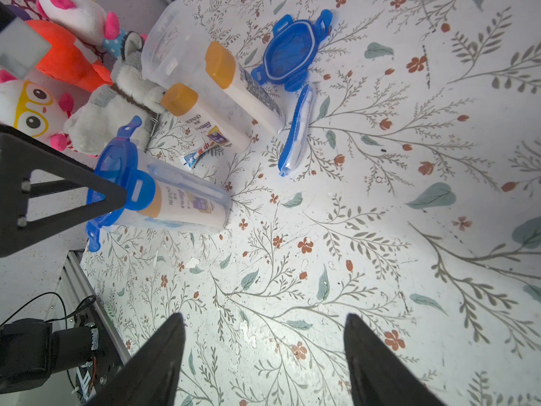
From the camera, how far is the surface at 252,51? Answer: 370 mm
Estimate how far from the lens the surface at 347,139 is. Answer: 249 mm
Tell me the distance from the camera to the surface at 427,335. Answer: 182 mm
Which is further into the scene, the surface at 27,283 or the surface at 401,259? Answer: The surface at 27,283
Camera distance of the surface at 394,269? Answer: 202 mm
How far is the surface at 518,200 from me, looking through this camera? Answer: 169 mm
